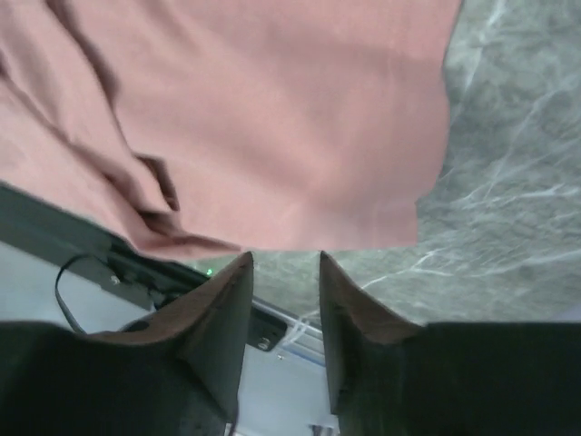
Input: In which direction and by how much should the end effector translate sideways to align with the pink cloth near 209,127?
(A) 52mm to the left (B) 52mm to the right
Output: (A)
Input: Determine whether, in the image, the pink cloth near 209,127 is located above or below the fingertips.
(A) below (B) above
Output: (B)
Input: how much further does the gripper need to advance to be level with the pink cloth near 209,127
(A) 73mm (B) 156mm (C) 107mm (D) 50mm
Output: (C)
